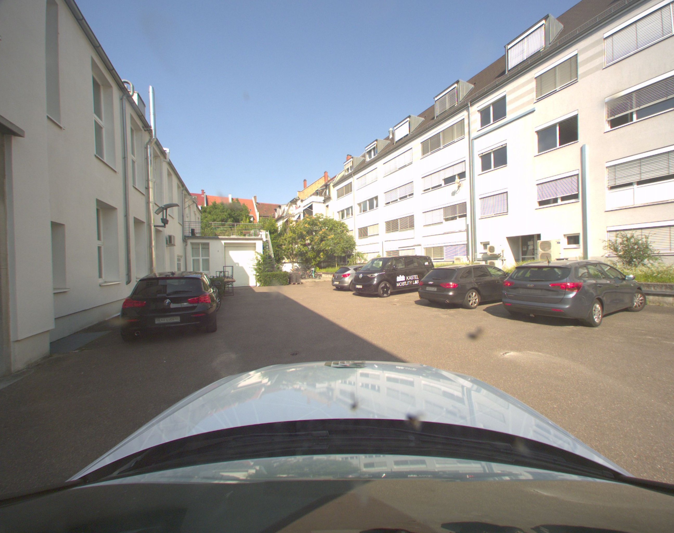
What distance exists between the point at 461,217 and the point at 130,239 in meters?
19.7

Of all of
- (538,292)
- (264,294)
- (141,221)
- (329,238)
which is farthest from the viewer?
(329,238)

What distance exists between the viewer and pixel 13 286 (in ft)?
12.1

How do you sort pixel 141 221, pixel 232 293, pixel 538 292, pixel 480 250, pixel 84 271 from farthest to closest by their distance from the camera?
pixel 480 250
pixel 232 293
pixel 141 221
pixel 84 271
pixel 538 292

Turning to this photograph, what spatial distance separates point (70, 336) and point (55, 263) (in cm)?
240

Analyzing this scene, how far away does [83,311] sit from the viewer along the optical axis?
20.6 feet

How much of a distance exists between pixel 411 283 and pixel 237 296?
877 cm

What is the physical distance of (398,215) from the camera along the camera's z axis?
24.9 m

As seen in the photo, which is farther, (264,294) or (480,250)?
(480,250)

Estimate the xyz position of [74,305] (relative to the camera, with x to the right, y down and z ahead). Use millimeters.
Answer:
(-6305, 943, 5950)

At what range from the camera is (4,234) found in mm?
3587

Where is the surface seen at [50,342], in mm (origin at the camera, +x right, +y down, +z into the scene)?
(-4978, 1306, 4302)

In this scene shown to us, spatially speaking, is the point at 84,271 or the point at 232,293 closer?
the point at 84,271

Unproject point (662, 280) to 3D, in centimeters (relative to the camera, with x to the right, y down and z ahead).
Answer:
(968, 45, 760)

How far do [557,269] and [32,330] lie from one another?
388 inches

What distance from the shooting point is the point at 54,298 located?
14.4ft

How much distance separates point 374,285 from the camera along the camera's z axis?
1135 cm

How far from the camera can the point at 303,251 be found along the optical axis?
93.3ft

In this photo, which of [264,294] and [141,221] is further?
[264,294]

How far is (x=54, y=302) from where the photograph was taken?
4396mm

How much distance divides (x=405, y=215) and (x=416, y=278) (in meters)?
12.7

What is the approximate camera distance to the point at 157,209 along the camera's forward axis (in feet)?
42.3

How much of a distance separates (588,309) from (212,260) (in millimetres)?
21046
